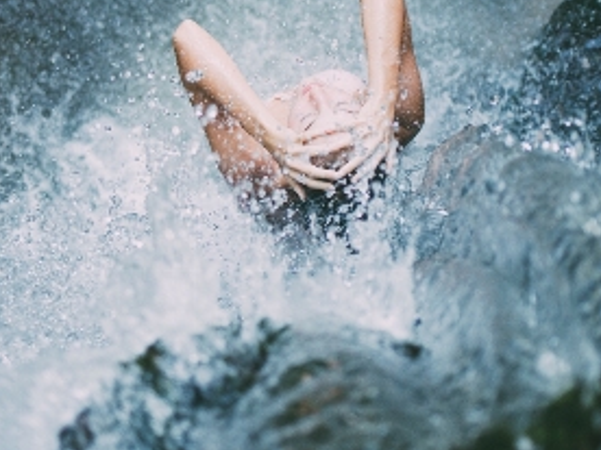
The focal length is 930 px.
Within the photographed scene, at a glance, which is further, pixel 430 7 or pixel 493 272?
pixel 430 7

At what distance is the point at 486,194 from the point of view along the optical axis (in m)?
2.82

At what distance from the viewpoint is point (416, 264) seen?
2949mm

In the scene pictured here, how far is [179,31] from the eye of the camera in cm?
312

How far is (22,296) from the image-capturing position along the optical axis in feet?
11.5

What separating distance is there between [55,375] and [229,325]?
0.51 metres

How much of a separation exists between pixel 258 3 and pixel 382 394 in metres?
2.25

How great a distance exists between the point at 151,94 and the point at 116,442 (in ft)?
6.05

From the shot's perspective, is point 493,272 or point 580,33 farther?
point 580,33

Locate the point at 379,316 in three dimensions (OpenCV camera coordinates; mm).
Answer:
(229, 260, 2686)

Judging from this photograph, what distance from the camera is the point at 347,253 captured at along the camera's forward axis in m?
3.05

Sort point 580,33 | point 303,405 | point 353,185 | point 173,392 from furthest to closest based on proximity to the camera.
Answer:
point 580,33 > point 353,185 > point 173,392 > point 303,405

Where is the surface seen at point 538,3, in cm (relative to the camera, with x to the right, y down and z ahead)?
(100, -93, 378)

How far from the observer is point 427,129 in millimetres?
3738

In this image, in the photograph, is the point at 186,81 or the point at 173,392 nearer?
the point at 173,392

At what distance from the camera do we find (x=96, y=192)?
12.3 ft

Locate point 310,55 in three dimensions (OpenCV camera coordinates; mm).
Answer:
(41, -716, 3862)

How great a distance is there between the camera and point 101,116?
3.84m

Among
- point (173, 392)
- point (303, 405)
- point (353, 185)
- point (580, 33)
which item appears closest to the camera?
point (303, 405)

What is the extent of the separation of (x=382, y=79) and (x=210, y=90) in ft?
1.87

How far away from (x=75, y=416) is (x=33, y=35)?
6.33 feet

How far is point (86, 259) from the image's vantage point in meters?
3.60

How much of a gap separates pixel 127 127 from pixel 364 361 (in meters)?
1.95
